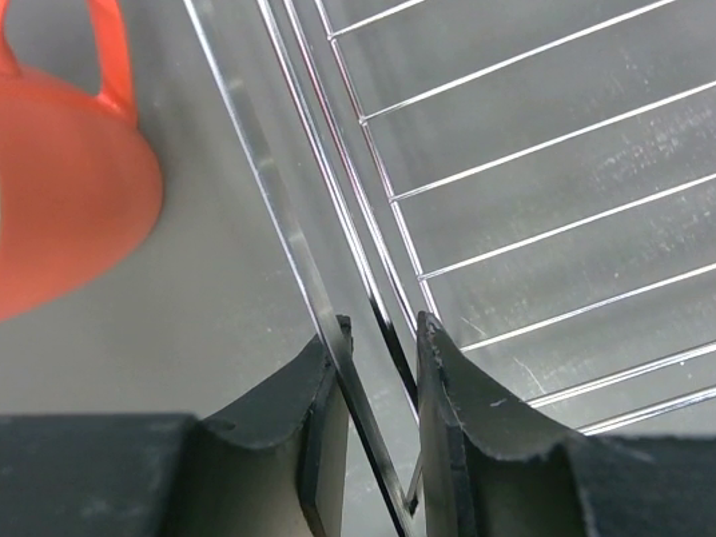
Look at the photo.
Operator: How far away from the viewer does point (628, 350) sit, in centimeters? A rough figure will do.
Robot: around 21 cm
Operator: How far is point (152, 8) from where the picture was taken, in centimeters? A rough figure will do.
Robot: around 21 cm
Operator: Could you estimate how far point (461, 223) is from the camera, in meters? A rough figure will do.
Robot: around 0.21 m
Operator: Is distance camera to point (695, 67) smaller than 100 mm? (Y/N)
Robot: N
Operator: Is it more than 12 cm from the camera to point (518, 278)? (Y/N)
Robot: Y
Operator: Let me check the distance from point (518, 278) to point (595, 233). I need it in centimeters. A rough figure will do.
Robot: around 3 cm
